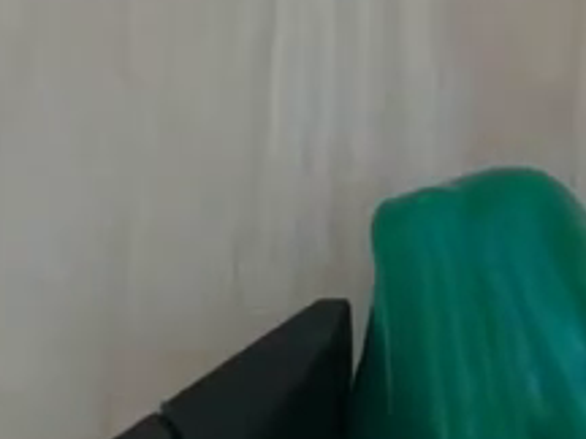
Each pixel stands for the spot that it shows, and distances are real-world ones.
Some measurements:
[request] How far is the spot at pixel [343, 71] from the spot at pixel [467, 310]? No need to be exact.
[reply] Between the spot at pixel [343, 71] and the spot at pixel [467, 310], the distance is 5 cm.
[request] From where this photo was taken, how far away is the spot at pixel [234, 220]? No need to be exact.
[reply] Relative to the camera, the spot at pixel [234, 220] sits at a depth of 13 cm.
[request] Find the distance between the spot at pixel [82, 169] and the camera. No need to be exact.
[reply] The depth of the spot at pixel [82, 169] is 14 cm.
[request] depth of the spot at pixel [99, 218]
No need to be exact.
[reply] The spot at pixel [99, 218] has a depth from the camera of 14 cm.
[request] Which one is closer to the lens, the spot at pixel [573, 161] or the spot at pixel [467, 310], in this image?
[reply] Of the spot at pixel [573, 161] and the spot at pixel [467, 310], nearest the camera position is the spot at pixel [467, 310].
[request] Give me the depth of the spot at pixel [343, 71]. No need to be exact.
[reply] Looking through the camera, the spot at pixel [343, 71] is about 13 cm away.
[request] 21 cm: is the spot at pixel [343, 326] farther than that from the camera?
[reply] No.
[request] what is distance between the spot at pixel [99, 218] and the spot at pixel [234, 220]
No need to be exact.
[reply] The distance of the spot at pixel [99, 218] from the spot at pixel [234, 220] is about 2 cm.
